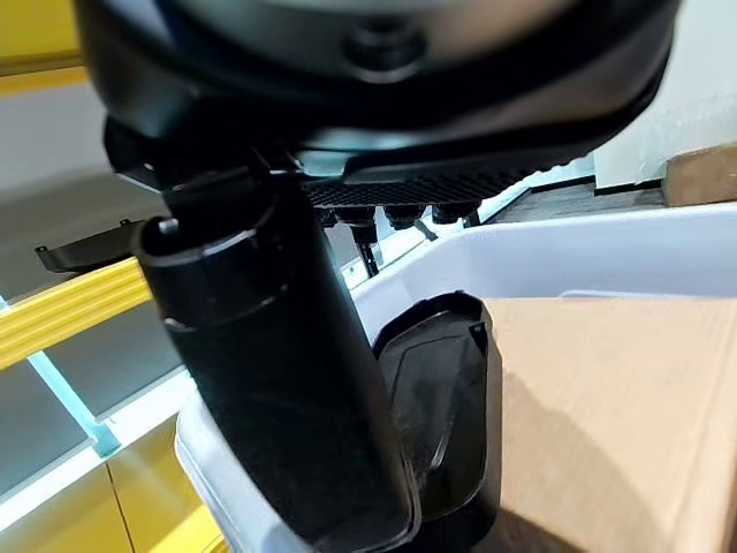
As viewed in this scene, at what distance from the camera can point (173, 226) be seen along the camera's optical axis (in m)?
0.06

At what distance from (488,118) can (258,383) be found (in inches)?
2.36

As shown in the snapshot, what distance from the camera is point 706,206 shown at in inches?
11.24

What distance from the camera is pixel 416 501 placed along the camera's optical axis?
0.299ft

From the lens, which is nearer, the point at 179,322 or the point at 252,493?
the point at 179,322

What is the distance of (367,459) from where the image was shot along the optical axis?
0.07 m

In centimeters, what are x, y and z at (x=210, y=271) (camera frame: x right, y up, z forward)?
(-2.6, 0.3, 5.7)

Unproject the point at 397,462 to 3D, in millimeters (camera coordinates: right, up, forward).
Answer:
(7, -41, 82)

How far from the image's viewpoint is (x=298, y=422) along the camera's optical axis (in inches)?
2.71

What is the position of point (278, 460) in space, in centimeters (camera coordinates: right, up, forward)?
(-1.9, -3.6, 7.3)

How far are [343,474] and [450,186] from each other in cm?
6.4

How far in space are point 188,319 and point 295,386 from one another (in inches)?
0.89

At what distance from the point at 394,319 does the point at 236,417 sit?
316 millimetres

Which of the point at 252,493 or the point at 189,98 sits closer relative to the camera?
the point at 189,98

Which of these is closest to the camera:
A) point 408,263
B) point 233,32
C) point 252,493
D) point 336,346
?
point 233,32

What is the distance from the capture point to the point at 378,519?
8.1 cm

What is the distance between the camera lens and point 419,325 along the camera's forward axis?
362mm

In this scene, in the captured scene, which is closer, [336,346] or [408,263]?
[336,346]

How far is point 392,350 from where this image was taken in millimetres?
314

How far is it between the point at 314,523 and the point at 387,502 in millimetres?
18

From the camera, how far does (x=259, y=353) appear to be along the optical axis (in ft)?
0.20

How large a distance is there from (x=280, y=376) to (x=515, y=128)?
0.06m

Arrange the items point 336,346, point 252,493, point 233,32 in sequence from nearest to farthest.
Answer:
1. point 233,32
2. point 336,346
3. point 252,493
